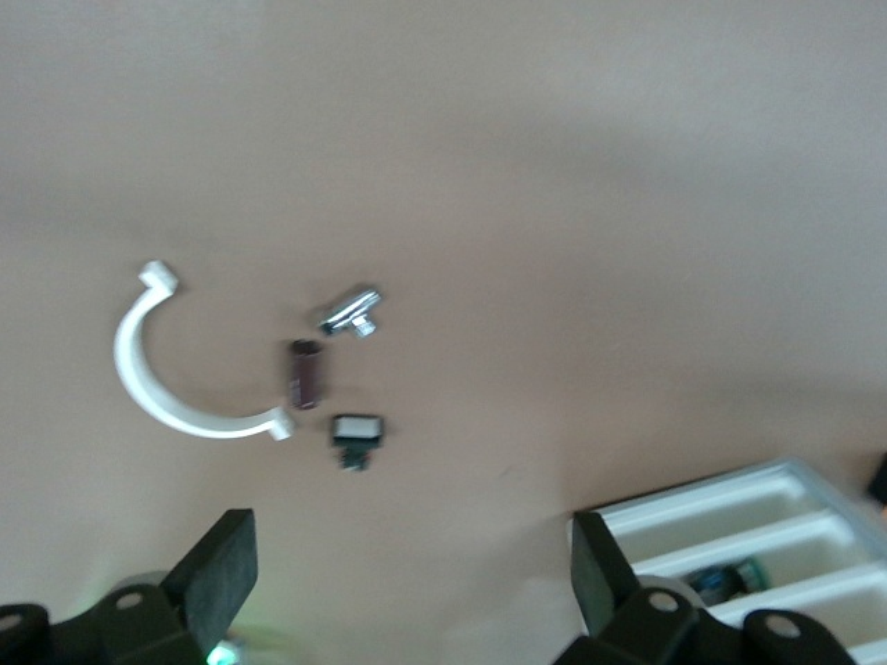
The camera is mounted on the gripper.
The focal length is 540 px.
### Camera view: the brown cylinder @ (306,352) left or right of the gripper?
left

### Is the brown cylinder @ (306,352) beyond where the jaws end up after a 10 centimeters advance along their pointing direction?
yes

